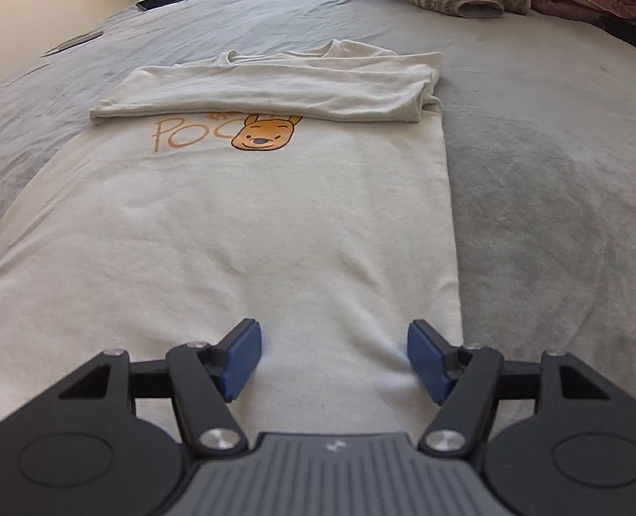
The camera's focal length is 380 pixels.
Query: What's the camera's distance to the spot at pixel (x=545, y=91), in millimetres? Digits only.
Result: 322
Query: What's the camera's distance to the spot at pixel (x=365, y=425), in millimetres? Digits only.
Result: 132
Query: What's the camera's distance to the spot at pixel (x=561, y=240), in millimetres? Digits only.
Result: 183
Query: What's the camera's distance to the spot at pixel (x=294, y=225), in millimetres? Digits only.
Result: 209
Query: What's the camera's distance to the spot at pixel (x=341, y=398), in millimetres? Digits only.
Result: 141
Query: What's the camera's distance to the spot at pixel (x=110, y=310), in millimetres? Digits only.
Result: 176
